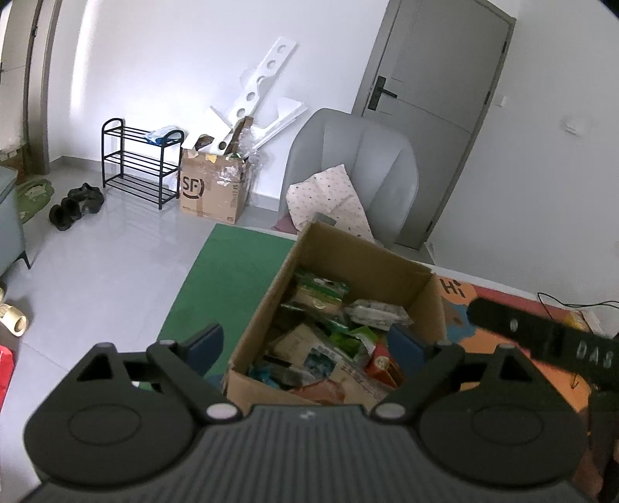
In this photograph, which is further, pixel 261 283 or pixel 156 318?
pixel 156 318

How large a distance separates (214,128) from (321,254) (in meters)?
1.45

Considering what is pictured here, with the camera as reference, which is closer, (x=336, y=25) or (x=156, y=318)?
(x=156, y=318)

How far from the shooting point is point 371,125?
975 millimetres

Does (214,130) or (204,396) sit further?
(214,130)

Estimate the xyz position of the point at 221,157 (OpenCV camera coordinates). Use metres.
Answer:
(-0.476, -0.568, 1.503)

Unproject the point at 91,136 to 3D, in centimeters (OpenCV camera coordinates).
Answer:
(-171.7, -97.9, 167.2)

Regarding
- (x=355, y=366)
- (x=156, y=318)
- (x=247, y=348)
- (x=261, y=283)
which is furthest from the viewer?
(x=156, y=318)

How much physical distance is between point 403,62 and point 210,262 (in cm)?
174.7

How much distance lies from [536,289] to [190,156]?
1912mm

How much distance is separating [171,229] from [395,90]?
1.62 m

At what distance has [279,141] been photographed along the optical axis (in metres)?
1.68

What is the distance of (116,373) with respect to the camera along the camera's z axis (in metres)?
0.07

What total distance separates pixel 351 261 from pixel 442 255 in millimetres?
1782

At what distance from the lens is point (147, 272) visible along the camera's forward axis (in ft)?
4.25

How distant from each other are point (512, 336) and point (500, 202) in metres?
1.60

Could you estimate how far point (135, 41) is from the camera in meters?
1.28

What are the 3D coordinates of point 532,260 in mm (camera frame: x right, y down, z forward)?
(1046, 8, 1032)

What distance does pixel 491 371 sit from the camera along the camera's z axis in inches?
2.71

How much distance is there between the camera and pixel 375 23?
1265 millimetres

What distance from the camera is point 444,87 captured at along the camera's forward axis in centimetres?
146.0

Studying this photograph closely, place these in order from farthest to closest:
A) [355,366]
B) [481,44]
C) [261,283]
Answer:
[481,44] → [261,283] → [355,366]

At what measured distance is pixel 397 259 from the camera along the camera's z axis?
0.31 meters
